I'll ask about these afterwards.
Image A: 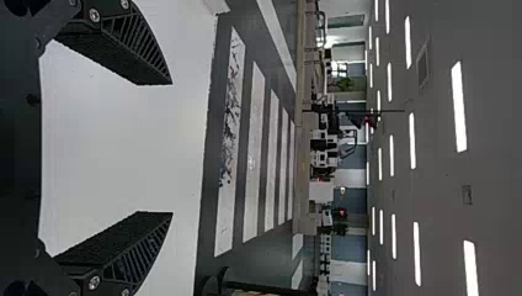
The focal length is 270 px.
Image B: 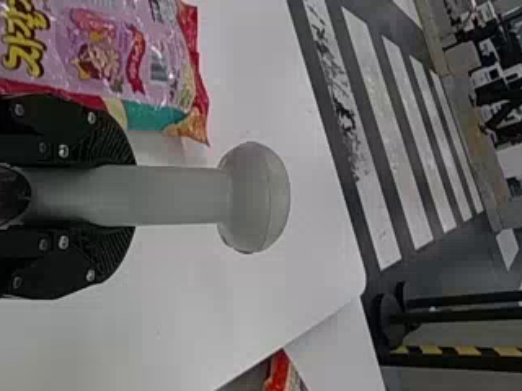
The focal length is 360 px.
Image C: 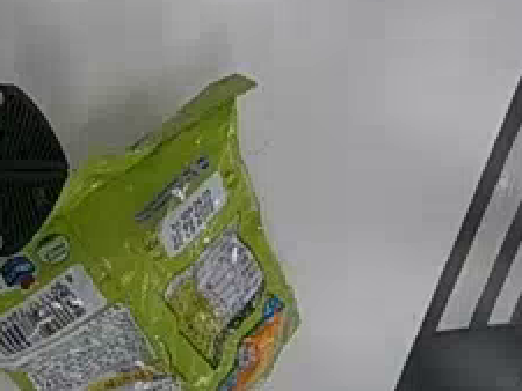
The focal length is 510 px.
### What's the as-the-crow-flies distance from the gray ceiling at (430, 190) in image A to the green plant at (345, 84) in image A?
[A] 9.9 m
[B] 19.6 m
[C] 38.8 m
A

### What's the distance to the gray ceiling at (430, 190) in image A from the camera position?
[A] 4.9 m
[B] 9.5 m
A

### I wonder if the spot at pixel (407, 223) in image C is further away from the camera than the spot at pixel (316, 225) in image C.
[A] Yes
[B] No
A

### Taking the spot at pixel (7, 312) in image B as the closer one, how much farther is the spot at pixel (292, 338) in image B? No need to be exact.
0.2 m.

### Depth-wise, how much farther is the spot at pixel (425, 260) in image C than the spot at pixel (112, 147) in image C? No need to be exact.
0.3 m.

